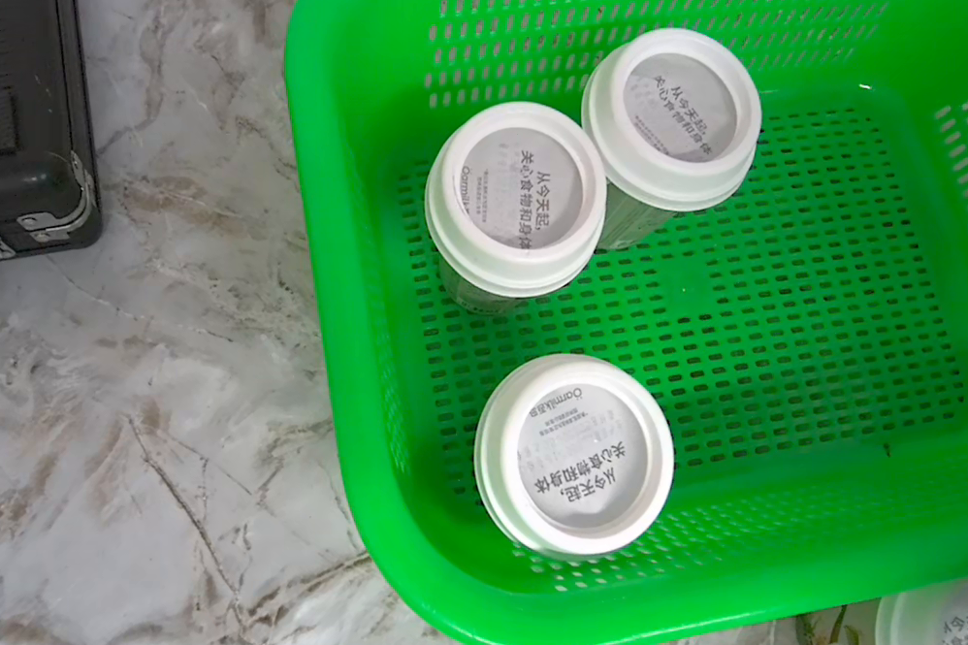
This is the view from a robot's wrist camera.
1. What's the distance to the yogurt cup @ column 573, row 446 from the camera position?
Approximately 0.237 m.
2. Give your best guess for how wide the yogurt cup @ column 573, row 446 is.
Approximately 0.072 m.
